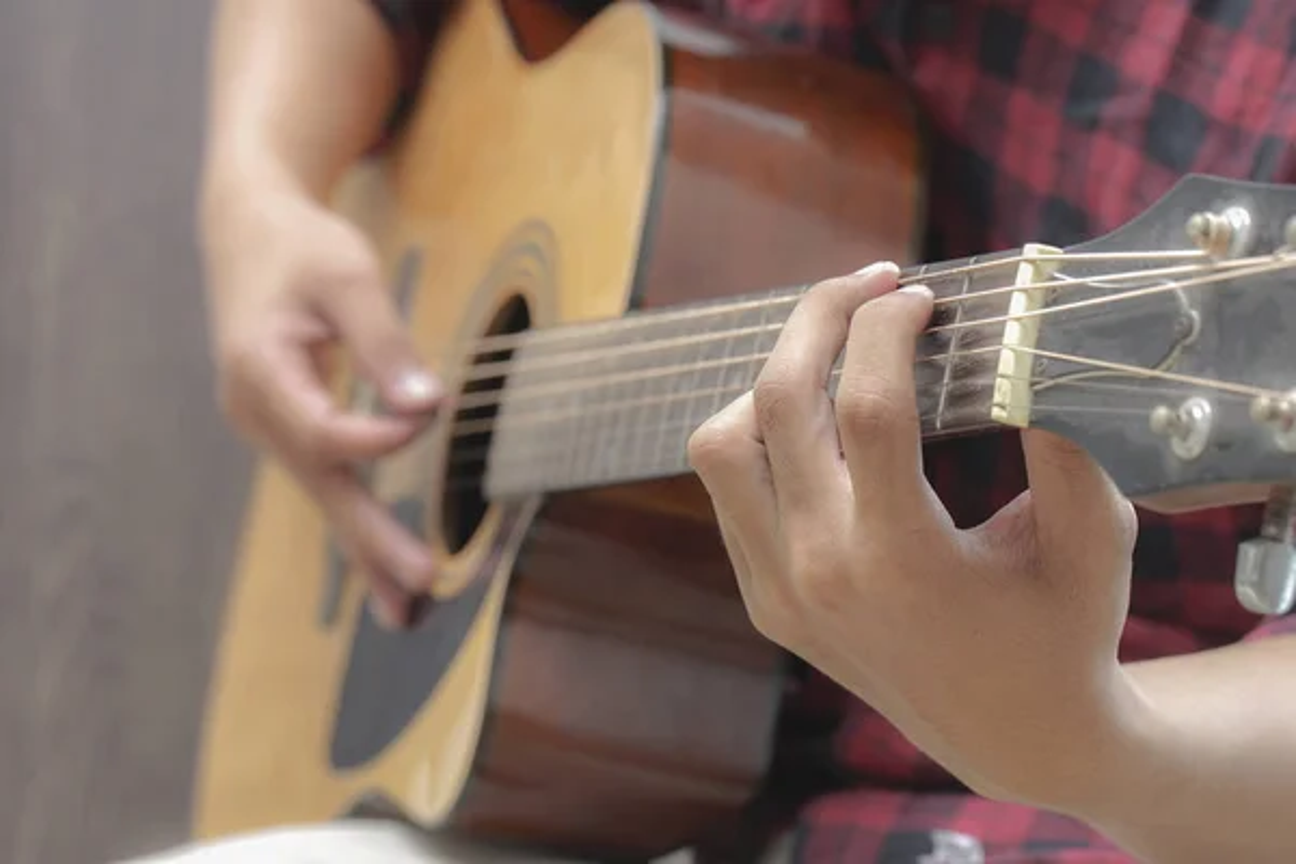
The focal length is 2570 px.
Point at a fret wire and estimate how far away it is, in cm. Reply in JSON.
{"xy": [953, 348], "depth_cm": 62.2}
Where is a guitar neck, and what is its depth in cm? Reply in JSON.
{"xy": [703, 372], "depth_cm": 73.3}
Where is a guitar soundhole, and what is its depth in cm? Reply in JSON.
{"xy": [478, 426], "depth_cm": 92.6}
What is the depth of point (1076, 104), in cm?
80.7
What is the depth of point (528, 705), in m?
0.843
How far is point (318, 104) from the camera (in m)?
1.088
